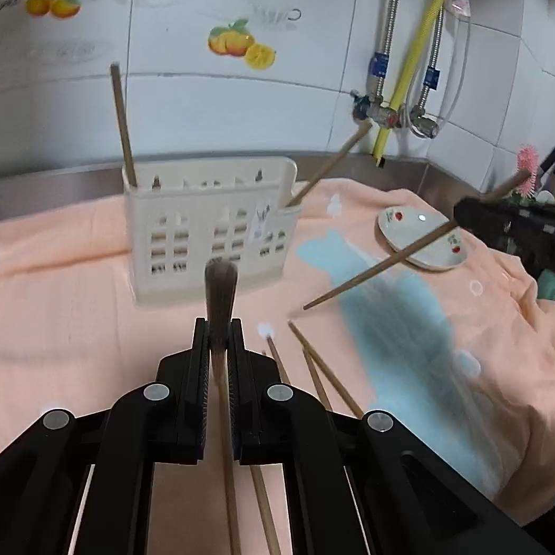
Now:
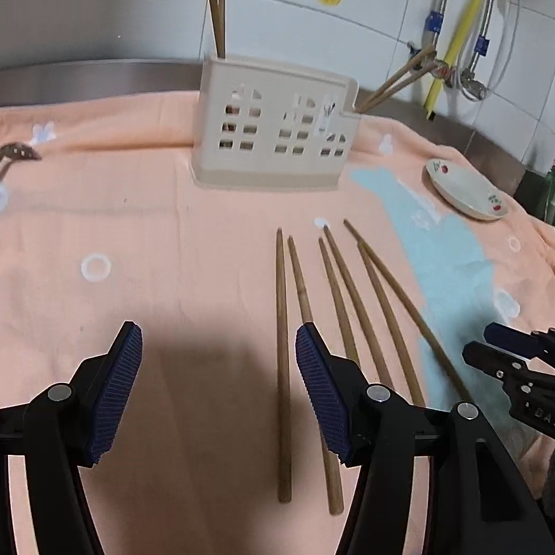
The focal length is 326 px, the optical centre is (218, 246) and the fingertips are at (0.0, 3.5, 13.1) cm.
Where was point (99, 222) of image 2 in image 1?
[47, 368]
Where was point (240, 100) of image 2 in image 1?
[164, 227]
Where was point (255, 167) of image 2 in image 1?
[191, 283]
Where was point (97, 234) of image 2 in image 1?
[48, 380]
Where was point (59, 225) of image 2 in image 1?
[13, 377]
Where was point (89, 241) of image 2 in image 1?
[42, 387]
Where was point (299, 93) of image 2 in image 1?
[228, 206]
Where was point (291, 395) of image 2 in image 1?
[239, 519]
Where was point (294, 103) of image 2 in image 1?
[224, 217]
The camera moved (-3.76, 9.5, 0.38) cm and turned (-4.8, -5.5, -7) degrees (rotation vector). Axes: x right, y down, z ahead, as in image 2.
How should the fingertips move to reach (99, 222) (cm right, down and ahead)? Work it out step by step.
Same point in image 1: (47, 368)
Lens distortion: too large to triangulate
Depth by eye ≈ 27.8 cm
Right of the camera ≈ -10.7 cm
Down from the camera ≈ -2.1 cm
Offset = (right, down, depth) - fingertips = (-10.7, -2.1, 27.8) - (0.0, 3.5, 13.1) = (-10.7, -5.6, 14.7) cm
Would closing now pinch that exact spot? no
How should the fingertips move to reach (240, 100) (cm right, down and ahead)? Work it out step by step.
Same point in image 1: (164, 227)
Lens distortion: too large to triangulate
Depth by eye ≈ 29.4 cm
Right of the camera ≈ 2.1 cm
Down from the camera ≈ -14.2 cm
Offset = (right, down, depth) - fingertips = (2.1, -14.2, 29.4) - (0.0, 3.5, 13.1) = (2.1, -17.7, 16.3) cm
Would closing now pinch that exact spot? no
